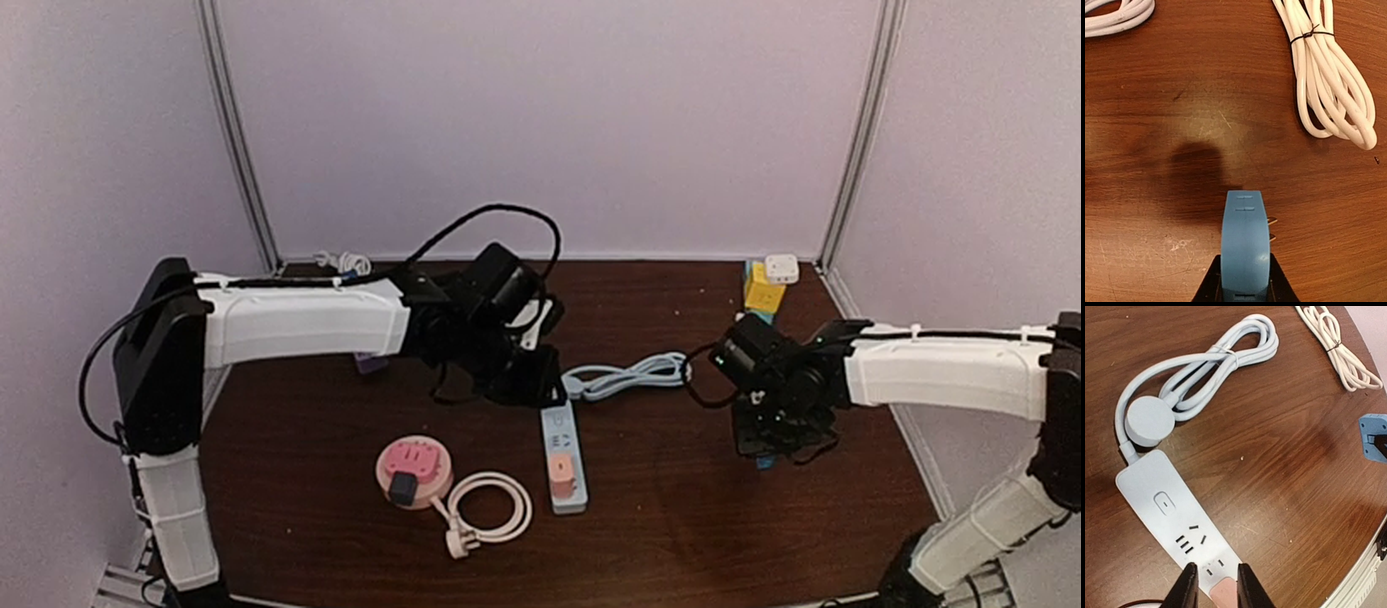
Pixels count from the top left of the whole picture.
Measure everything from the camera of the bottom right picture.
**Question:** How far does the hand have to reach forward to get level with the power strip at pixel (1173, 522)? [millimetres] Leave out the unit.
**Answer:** 60

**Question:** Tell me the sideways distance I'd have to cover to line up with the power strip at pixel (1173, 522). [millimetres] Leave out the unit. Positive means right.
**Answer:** -34

